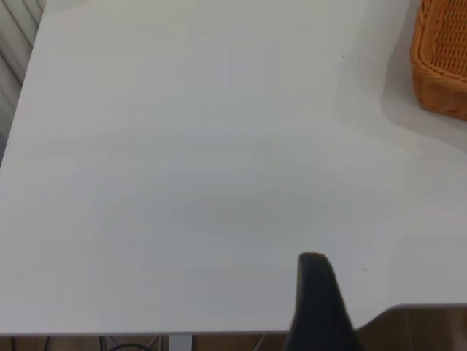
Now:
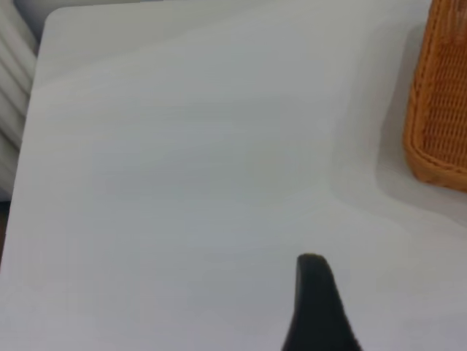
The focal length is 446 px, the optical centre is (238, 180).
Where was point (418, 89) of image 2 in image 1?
[426, 11]
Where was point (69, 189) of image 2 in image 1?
[73, 104]
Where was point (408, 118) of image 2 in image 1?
[415, 36]
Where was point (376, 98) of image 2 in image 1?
[384, 33]
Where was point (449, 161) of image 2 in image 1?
[455, 87]
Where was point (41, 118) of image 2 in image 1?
[49, 40]
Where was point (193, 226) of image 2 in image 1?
[194, 142]
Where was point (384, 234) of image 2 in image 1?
[387, 155]
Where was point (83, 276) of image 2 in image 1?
[82, 182]
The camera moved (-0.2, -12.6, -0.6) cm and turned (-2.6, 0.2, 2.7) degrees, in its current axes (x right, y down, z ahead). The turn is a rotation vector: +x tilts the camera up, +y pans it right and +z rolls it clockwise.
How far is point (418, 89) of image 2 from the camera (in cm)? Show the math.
In image 1: (426, 11)
Lens distortion: small
With the camera's turn undone = (426, 11) rotated by (2.6, -0.2, -2.7) degrees = (419, -21)
Disparity in y = -21 − 89 = -110 px
Pixels from centre = -21 − 180 = -201 px
Depth = (focal length × move down − pixels from centre × move ahead) ÷ disparity = (446 × (-12.6) − (-201) × (-0.6)) ÷ (-110) = (-5619.6 − 120.6) ÷ (-110) = -5740.2 ÷ (-110) = 52.2 cm
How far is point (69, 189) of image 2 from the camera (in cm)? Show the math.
In image 1: (73, 104)
Lens distortion: small
With the camera's turn undone = (73, 104) rotated by (2.6, -0.2, -2.7) degrees = (66, 91)
Disparity in y = 91 − 189 = -98 px
Pixels from centre = 91 − 180 = -89 px
Depth = (focal length × move down − pixels from centre × move ahead) ÷ disparity = (446 × (-12.6) − (-89) × (-0.6)) ÷ (-98) = (-5619.6 − 53.4) ÷ (-98) = -5673 ÷ (-98) = 57.9 cm
